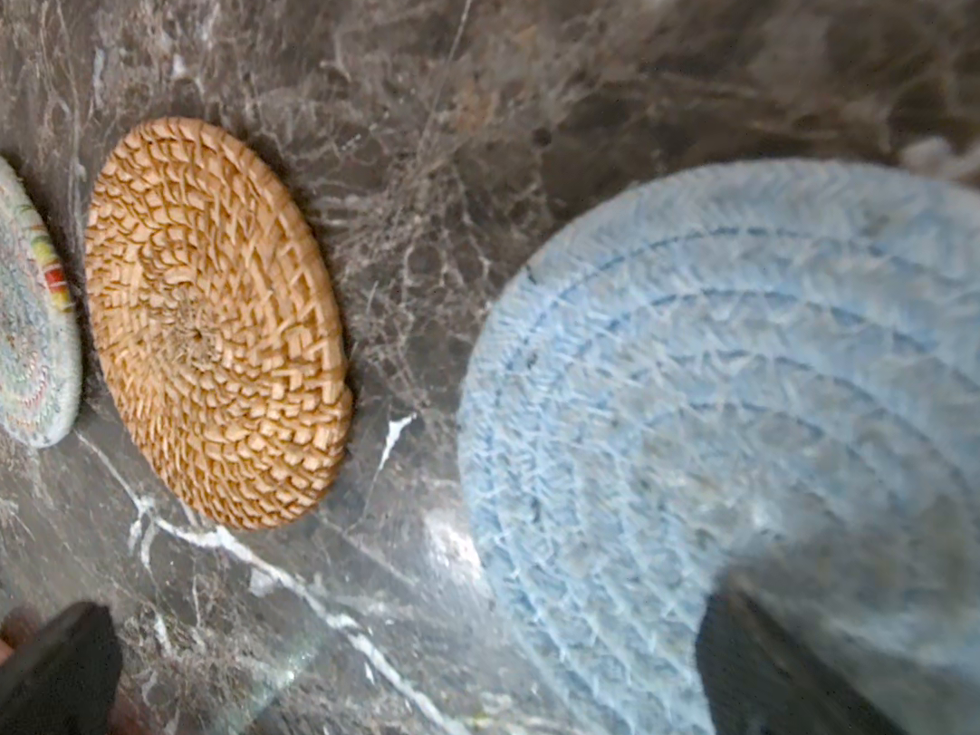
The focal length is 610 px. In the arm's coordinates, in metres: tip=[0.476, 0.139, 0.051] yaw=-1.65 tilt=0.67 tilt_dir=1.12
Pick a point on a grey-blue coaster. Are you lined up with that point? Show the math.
Grey-blue coaster: pixel (859, 423)
Spot straight below the gripper: (492, 532)
Offset right in the image ≈ 0.052 m
Offset up in the image ≈ 0.036 m
Image right, in the arm's axes = (cos(yaw), sin(yaw)) = (cos(-1.65), sin(-1.65)) = (-0.079, -0.997)
Image up, in the arm's axes = (-sin(yaw), cos(yaw)) = (0.997, -0.079)
Move = offset right * image right + offset up * image up = 0.052 * (-0.079, -0.997) + 0.036 * (0.997, -0.079) = (0.032, -0.055) m
New position = tip + move = (0.476, 0.139) + (0.032, -0.055) = (0.508, 0.084) m
Length of the move = sqrt(0.032^2 + (-0.055)^2) = 0.064 m
Lined up (within 0.02 m)? 0.064 >= 0.02, so no
